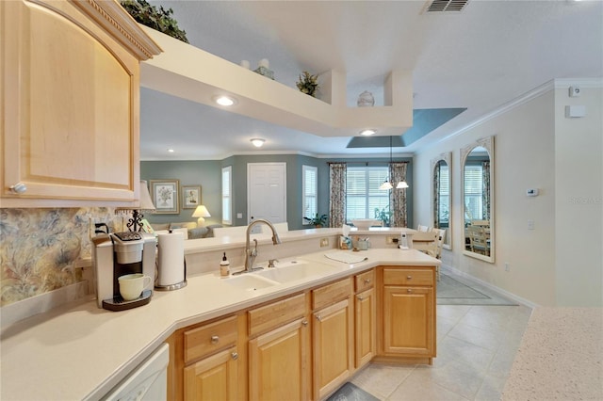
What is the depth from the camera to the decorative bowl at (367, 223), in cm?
281.8
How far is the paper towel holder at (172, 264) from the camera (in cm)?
135.8
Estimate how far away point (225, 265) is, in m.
1.634
